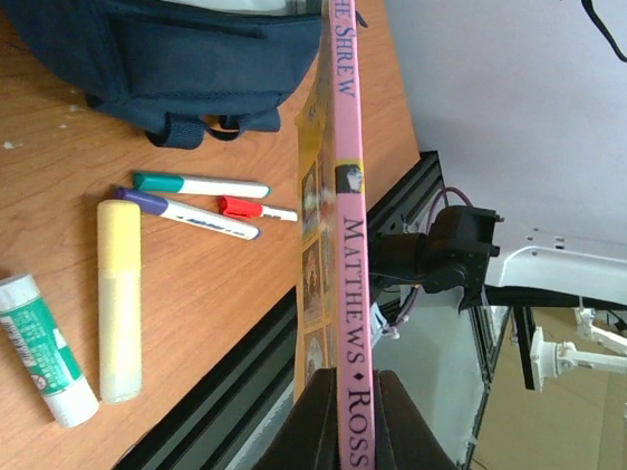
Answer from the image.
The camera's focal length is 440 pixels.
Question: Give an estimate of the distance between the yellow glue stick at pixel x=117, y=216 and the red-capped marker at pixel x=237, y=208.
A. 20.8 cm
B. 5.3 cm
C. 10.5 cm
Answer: C

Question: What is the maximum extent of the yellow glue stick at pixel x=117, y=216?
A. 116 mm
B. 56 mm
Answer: A

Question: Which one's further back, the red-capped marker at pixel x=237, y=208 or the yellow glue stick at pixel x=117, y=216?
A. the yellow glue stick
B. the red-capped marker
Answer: B

